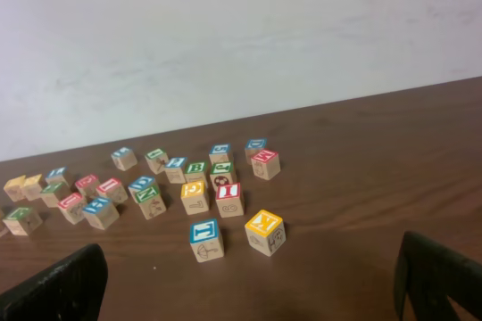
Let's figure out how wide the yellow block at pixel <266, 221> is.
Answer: 28mm
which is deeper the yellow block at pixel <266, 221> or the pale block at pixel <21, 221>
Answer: the pale block
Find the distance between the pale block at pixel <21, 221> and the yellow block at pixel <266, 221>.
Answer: 354mm
